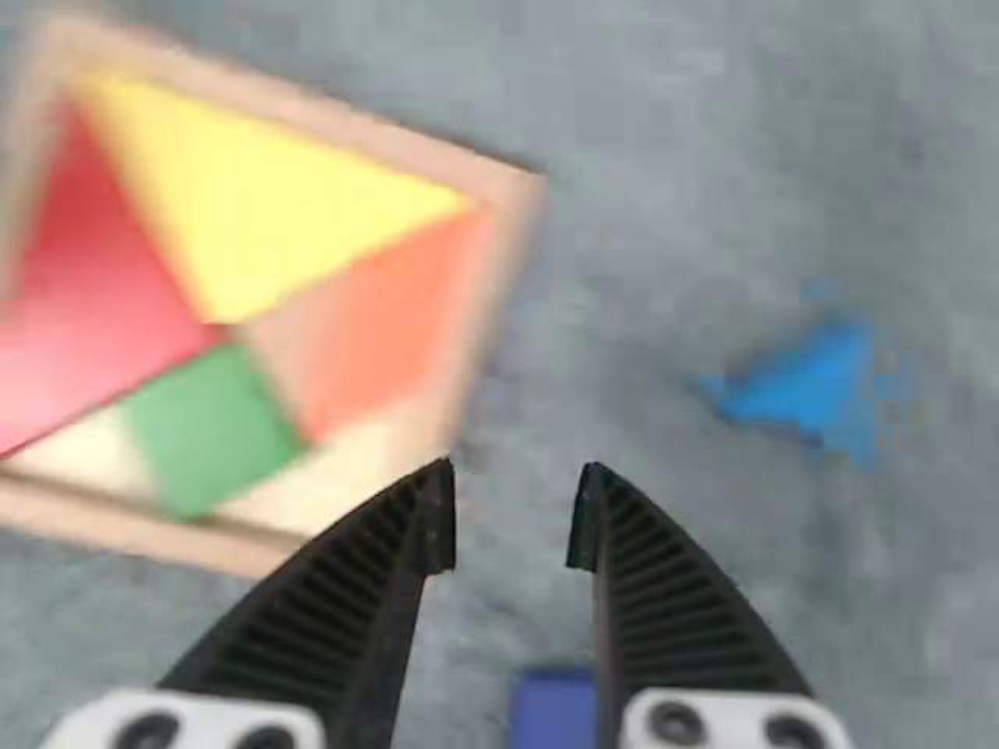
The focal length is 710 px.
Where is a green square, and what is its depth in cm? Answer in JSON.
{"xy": [213, 436], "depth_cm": 17.9}
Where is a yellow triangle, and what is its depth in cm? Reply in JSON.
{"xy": [258, 209], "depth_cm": 17.2}
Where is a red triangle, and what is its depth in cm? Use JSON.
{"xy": [95, 320], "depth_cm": 17.2}
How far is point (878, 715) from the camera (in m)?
0.225
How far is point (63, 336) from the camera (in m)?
0.172
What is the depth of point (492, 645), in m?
0.207
